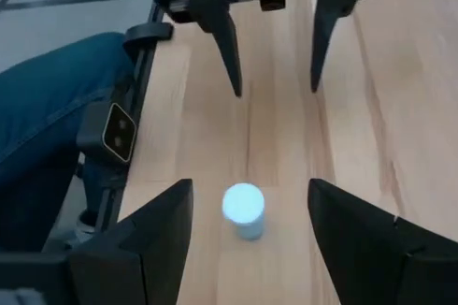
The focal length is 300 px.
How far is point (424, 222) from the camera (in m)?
0.222
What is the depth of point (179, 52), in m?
0.349
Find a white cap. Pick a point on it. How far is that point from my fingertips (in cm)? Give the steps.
Where the fingertips would meet: at (250, 189), depth ≈ 10.9 cm
White cap: at (243, 203), depth ≈ 18.8 cm
Forward = object depth - fingertip depth = 18.8 - 10.9 = 7.9 cm
Right of the fingertips ≈ 0.3 cm
Down from the fingertips ≈ 2.2 cm
Distance = √(forward² + right² + down²) = √(7.9² + 0.3² + 2.2²) = 8.2 cm
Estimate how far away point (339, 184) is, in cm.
24.6
